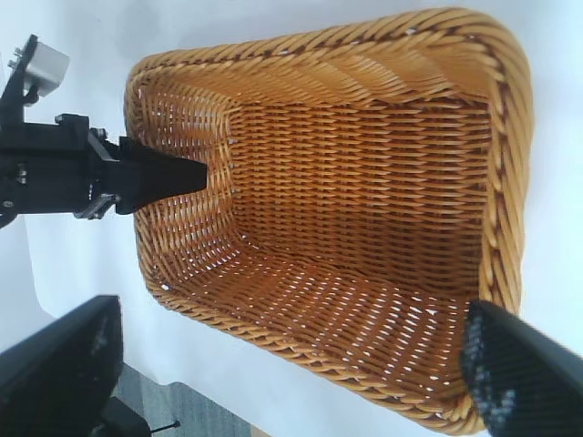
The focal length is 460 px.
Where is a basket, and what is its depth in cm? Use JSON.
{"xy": [363, 147], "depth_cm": 31.4}
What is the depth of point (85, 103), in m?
0.558
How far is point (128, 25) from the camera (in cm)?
47.1
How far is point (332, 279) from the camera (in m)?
0.338
